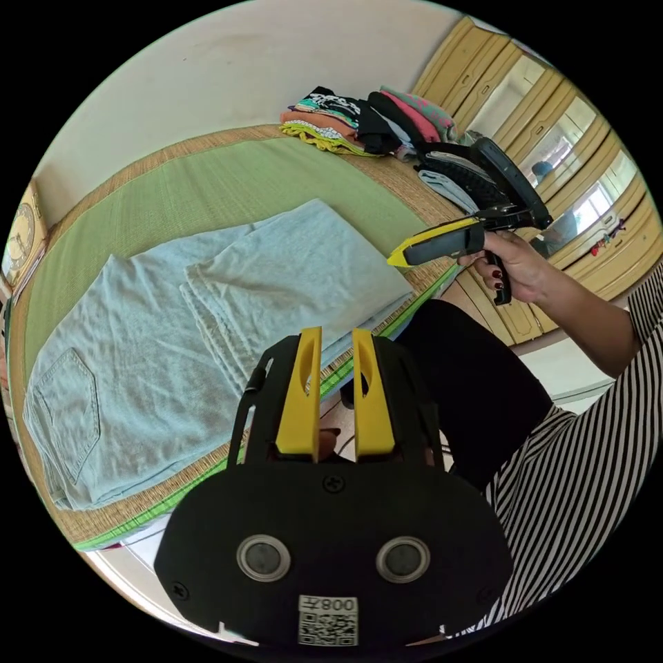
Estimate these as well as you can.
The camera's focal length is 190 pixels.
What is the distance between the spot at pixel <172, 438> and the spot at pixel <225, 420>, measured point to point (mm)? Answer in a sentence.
The Euclidean distance from the spot at pixel <172, 438> to the spot at pixel <225, 420> measures 84mm.
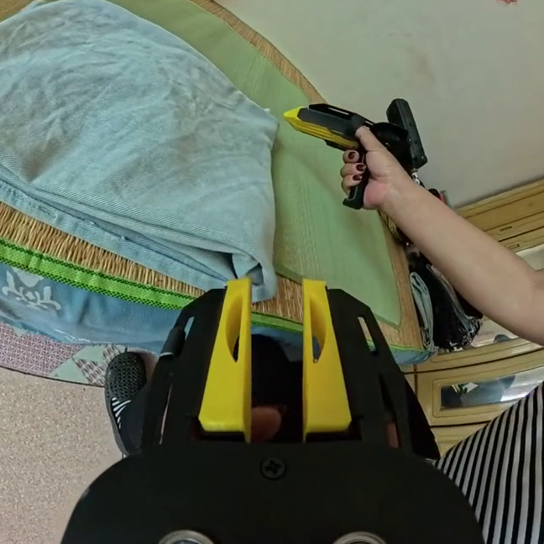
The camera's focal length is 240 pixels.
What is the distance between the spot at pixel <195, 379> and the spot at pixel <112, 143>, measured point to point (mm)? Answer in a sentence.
The Euclidean distance from the spot at pixel <195, 379> to the spot at pixel <112, 143> measures 247mm.
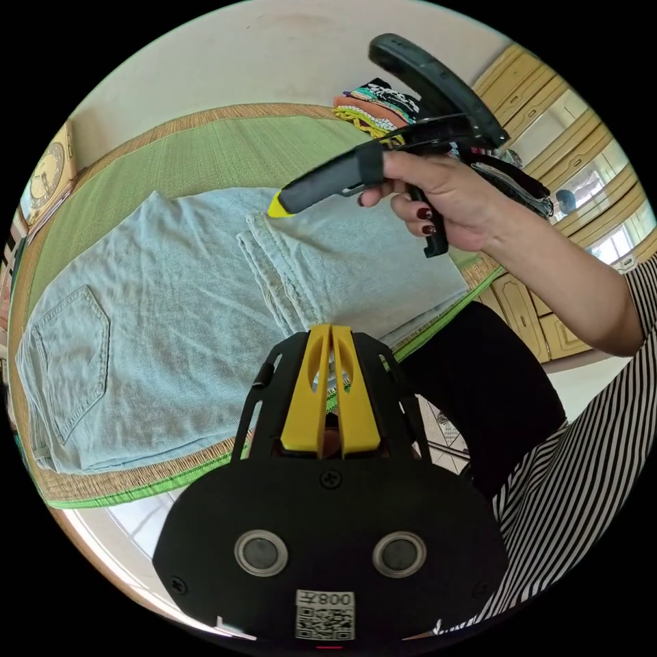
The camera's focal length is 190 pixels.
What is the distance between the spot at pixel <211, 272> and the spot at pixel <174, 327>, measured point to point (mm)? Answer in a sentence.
The Euclidean distance from the spot at pixel <211, 272> to the spot at pixel <174, 327> measures 87mm.
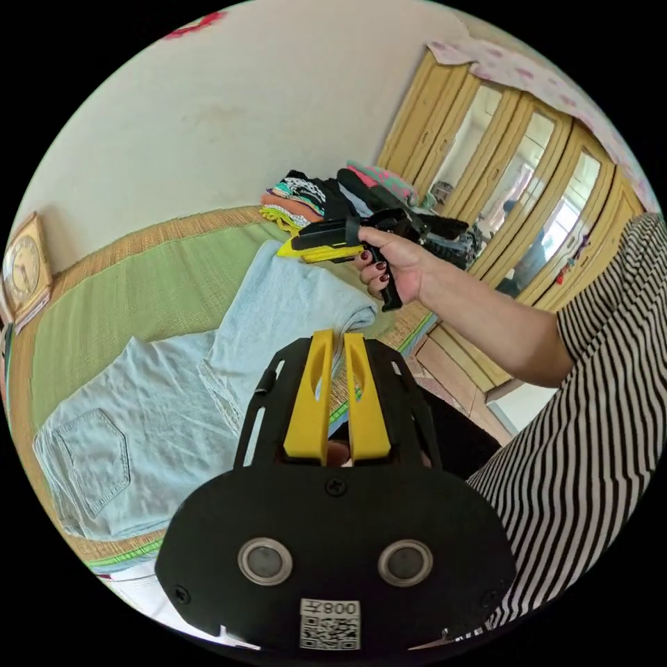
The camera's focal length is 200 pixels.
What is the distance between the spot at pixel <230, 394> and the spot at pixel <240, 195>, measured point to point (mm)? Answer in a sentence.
The Euclidean distance from the spot at pixel <230, 394> to the spot at pixel <240, 195> measures 1099mm.
